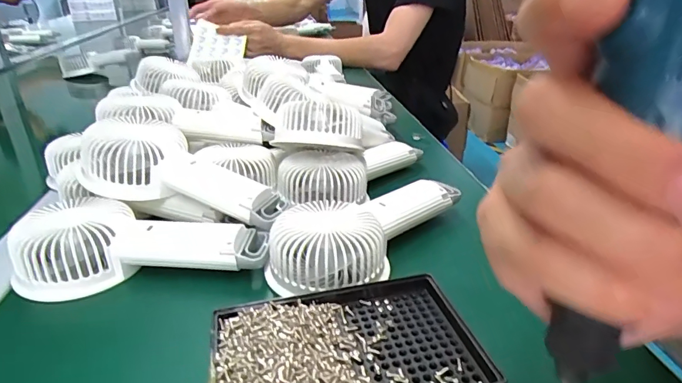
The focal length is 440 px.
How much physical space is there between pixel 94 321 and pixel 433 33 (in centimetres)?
96.5

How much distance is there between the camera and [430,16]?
1.00 meters

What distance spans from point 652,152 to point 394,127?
49.4 cm

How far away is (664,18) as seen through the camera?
0.374ft

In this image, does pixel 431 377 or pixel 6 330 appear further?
pixel 6 330

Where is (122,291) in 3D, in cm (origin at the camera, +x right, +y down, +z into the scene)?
(-15.8, 7.2, 32.1)

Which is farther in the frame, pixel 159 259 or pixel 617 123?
pixel 159 259

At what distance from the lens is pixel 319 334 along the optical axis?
0.25m

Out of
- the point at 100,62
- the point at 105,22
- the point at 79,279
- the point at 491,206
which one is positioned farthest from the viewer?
the point at 105,22

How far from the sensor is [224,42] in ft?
2.95

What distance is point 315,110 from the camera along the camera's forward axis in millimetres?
409

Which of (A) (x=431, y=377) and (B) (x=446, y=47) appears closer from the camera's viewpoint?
(A) (x=431, y=377)

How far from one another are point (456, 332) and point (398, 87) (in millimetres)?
968

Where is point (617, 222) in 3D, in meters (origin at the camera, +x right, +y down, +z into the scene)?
(0.072, 0.008, 0.115)

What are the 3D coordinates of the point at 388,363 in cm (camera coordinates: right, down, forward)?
(2.5, 9.0, 23.2)

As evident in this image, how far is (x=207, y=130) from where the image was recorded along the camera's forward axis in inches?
17.24

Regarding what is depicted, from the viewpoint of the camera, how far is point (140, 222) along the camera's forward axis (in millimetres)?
321

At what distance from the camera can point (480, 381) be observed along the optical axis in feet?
0.73

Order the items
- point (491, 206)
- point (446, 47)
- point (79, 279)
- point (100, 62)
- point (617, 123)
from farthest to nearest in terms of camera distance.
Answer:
point (446, 47) > point (100, 62) > point (79, 279) > point (491, 206) > point (617, 123)

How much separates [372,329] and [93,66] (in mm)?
903

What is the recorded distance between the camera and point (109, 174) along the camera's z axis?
0.35 meters

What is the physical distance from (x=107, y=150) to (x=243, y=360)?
217mm

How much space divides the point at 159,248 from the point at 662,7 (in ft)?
0.98
